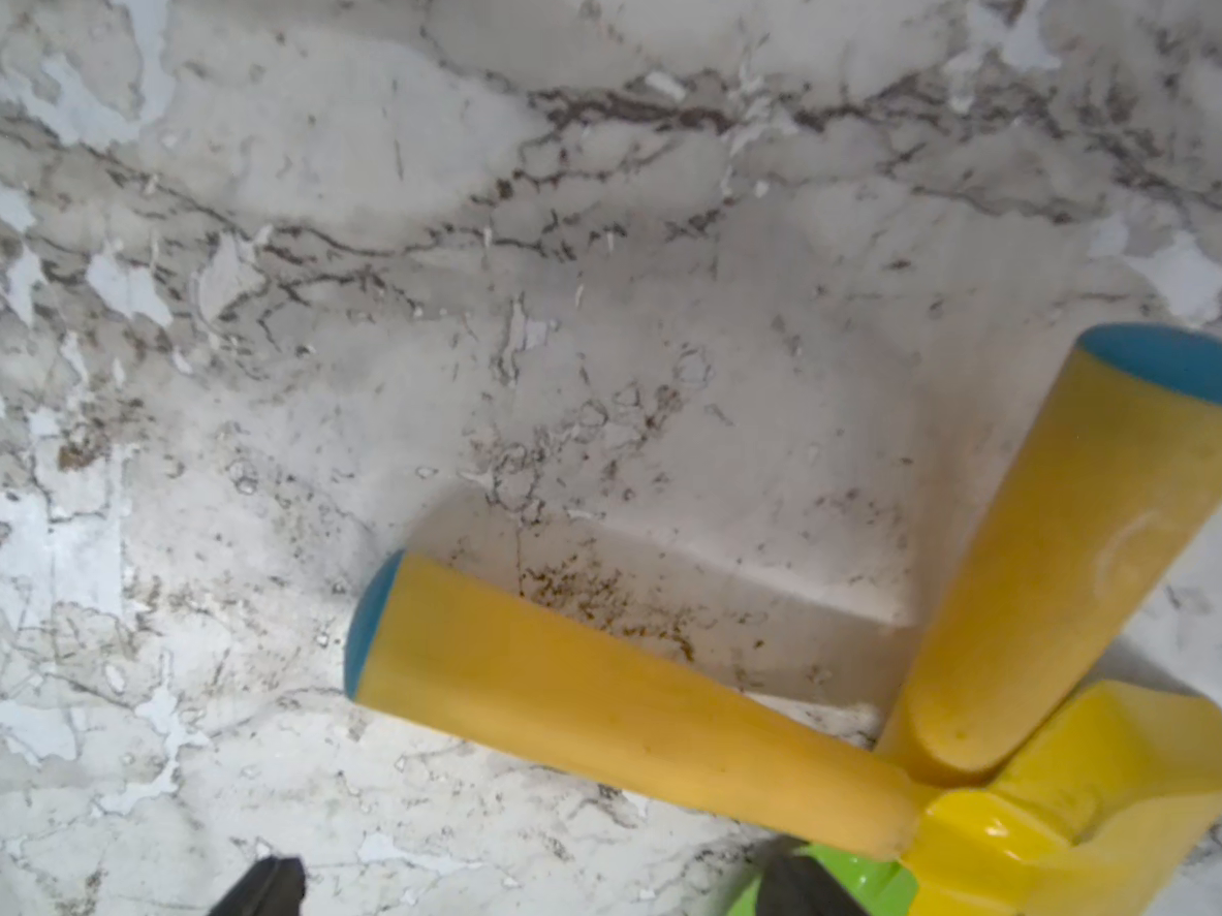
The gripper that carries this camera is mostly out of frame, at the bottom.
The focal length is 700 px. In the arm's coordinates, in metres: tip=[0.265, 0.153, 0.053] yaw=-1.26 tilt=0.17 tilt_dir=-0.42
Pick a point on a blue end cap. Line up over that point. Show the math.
Blue end cap: at (369, 611)
Going straight down, the gripper lands at: (491, 696)
Error right in the image ≈ -0.021 m
Error up in the image ≈ 0.030 m
Image right, in the arm's axes = (cos(yaw), sin(yaw)) = (cos(-1.26), sin(-1.26)) = (0.306, -0.952)
Image up, in the arm's axes = (-sin(yaw), cos(yaw)) = (0.952, 0.306)
Move = error right · image right + error up · image up = -0.021 · (0.306, -0.952) + 0.030 · (0.952, 0.306) = (0.022, 0.029) m
New position = tip + move = (0.265, 0.153) + (0.022, 0.029) = (0.287, 0.182) m
Length of the move = √(0.022² + 0.029²) = 0.036 m
Lined up already (within 0.02 m)? 0.036 ≥ 0.02, so no
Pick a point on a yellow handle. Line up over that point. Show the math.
Yellow handle: at (472, 663)
Going straight down, the gripper lands at: (491, 696)
Error right in the image ≈ -0.005 m
Error up in the image ≈ 0.023 m
Image right, in the arm's axes = (cos(yaw), sin(yaw)) = (cos(-1.26), sin(-1.26)) = (0.306, -0.952)
Image up, in the arm's axes = (-sin(yaw), cos(yaw)) = (0.952, 0.306)
Move = error right · image right + error up · image up = -0.005 · (0.306, -0.952) + 0.023 · (0.952, 0.306) = (0.020, 0.012) m
New position = tip + move = (0.265, 0.153) + (0.020, 0.012) = (0.285, 0.165) m
Length of the move = √(0.020² + 0.012²) = 0.023 m
Lined up already (within 0.02 m)? 0.023 ≥ 0.02, so no
